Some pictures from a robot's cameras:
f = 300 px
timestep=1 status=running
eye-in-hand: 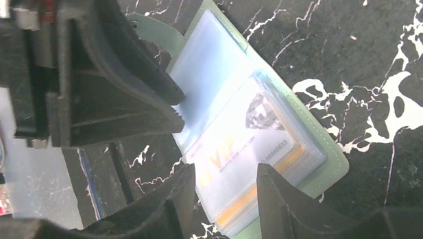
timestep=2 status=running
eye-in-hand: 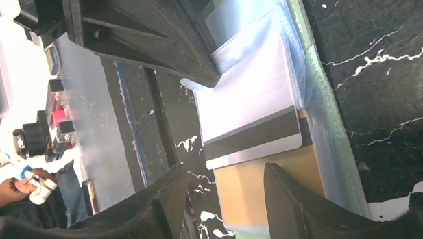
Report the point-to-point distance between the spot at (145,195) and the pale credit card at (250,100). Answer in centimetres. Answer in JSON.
{"value_cm": 8.0}
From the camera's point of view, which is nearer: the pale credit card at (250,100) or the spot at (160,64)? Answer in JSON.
{"value": "pale credit card at (250,100)"}
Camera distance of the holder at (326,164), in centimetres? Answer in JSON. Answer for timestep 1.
{"value_cm": 15.8}
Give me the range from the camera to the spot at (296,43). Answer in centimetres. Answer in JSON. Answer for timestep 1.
{"value_cm": 17.8}
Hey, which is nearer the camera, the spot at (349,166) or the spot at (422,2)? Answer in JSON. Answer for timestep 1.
{"value": "spot at (422,2)"}
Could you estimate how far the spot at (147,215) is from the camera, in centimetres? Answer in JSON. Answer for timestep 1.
{"value_cm": 8.1}
